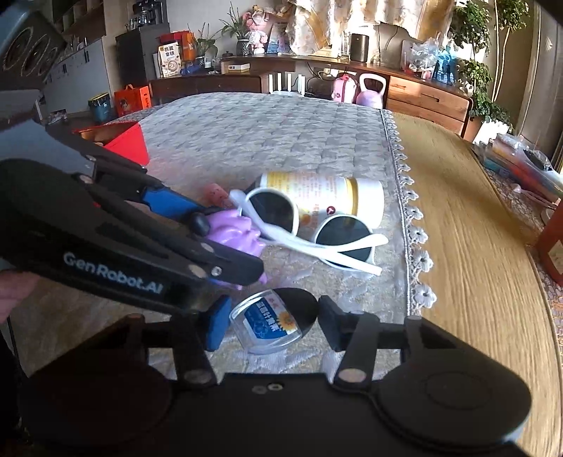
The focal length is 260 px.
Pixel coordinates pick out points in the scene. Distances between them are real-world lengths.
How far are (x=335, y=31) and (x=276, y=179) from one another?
173.1 centimetres

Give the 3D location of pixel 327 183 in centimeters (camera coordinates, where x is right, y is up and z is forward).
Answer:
(4.0, 4.6, 20.5)

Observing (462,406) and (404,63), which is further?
(404,63)

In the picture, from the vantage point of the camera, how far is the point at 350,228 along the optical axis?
189mm

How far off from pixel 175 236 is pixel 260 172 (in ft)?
0.73

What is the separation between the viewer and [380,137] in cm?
39.3

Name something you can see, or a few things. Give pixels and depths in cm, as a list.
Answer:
- smooth toppled bottle (334, 197): 20.0 cm
- quilted table (246, 141): 36.9 cm

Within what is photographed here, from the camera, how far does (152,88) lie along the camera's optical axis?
6.217ft

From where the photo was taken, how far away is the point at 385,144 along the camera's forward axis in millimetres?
374

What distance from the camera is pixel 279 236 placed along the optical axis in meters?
0.17

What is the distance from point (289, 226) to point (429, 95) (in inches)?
60.21

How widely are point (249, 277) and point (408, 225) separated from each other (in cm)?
17.8

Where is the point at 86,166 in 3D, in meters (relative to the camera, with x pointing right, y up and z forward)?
(-0.098, 0.038, 0.105)

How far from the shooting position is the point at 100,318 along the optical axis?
16.1 cm

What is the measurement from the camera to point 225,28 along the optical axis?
1.57 m

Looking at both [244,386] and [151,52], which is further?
[151,52]

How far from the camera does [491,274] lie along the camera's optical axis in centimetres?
18.8

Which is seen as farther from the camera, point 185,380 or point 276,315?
point 276,315
